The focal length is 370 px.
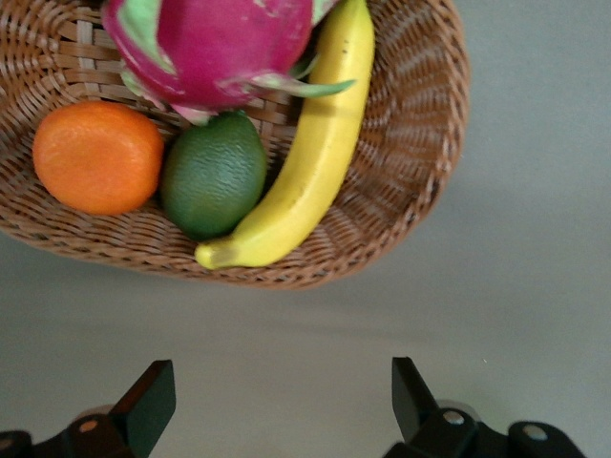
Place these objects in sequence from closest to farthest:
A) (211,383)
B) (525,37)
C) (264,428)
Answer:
(525,37) → (211,383) → (264,428)

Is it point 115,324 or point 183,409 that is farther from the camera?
point 183,409

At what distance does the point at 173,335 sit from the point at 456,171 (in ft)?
0.97

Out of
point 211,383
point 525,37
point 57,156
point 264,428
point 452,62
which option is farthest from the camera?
point 264,428

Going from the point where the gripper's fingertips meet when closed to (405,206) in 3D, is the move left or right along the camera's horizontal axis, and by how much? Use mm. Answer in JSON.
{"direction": "right", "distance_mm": 79}

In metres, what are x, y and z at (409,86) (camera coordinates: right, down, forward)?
(0.072, -0.102, 0.261)

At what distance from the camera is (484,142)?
12.79 inches

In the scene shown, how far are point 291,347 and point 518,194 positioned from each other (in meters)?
0.26

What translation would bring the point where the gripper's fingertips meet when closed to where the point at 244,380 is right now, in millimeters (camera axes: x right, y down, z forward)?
(-51, 88, 199)

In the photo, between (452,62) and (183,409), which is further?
(183,409)

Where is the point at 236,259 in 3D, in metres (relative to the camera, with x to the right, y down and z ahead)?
(-0.044, 0.018, 0.227)

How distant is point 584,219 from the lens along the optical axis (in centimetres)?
37.1

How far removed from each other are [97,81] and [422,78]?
220 mm

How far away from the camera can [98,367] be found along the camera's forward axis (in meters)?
0.33

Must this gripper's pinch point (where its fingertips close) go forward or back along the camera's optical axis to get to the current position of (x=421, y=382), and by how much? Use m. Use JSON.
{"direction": "back", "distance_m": 0.037}

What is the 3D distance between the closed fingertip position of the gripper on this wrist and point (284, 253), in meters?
0.10

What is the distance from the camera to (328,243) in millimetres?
275

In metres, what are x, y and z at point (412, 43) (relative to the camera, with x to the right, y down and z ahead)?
(0.069, -0.123, 0.241)

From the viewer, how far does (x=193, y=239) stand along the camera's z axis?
0.797 ft

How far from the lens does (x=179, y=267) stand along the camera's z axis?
0.803 ft

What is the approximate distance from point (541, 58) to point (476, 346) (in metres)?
0.29

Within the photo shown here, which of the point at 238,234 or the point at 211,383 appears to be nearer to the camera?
the point at 238,234

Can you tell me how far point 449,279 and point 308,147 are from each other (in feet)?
0.69

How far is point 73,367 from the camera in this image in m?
0.33

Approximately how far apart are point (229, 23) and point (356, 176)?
163 mm

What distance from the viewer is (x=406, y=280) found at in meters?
0.36

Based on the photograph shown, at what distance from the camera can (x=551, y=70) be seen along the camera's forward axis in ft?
1.03
